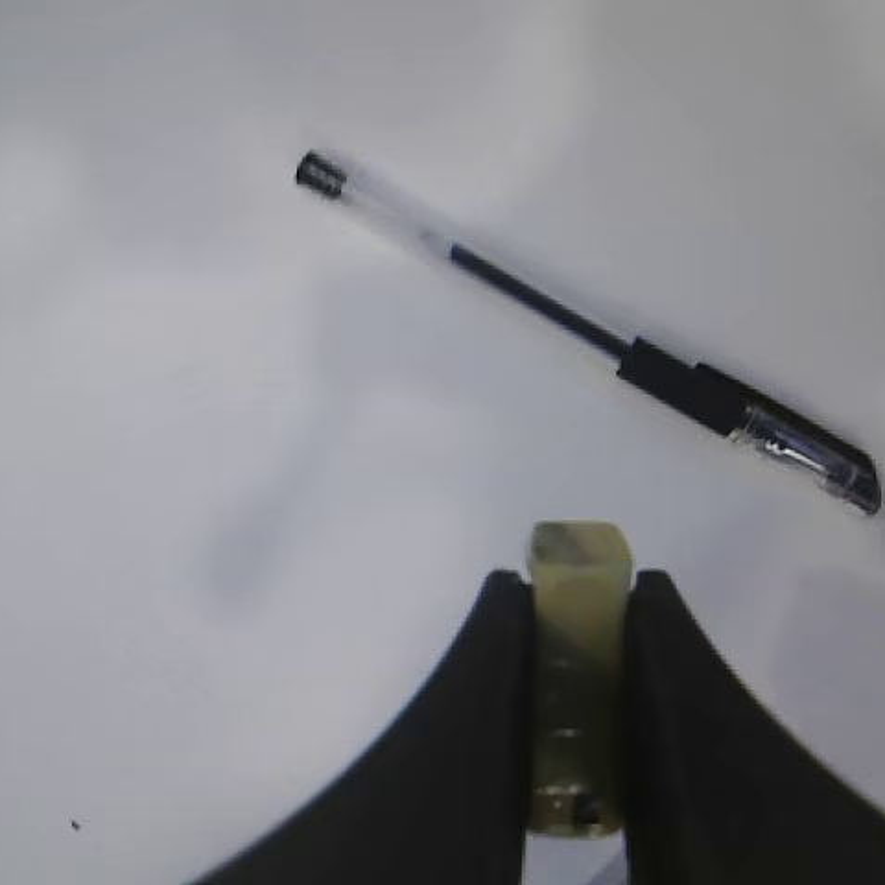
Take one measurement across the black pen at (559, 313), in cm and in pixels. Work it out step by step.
Physical span ≈ 15.1 cm
Edges: (298, 169), (881, 492)
Span in pixels = sqrt((881 - 298)^2 + (492 - 169)^2) = 666 px
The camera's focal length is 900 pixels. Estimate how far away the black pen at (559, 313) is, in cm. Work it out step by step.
Distance = focal length * physical span / span in pixels = 900 * 15.1 / 666 = 20.4 cm
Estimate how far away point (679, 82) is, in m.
0.210
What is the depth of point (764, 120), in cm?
21.2
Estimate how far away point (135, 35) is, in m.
0.201
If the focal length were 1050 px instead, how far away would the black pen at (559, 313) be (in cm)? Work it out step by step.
Distance = focal length * physical span / span in pixels = 1050 * 15.1 / 666 = 23.8 cm
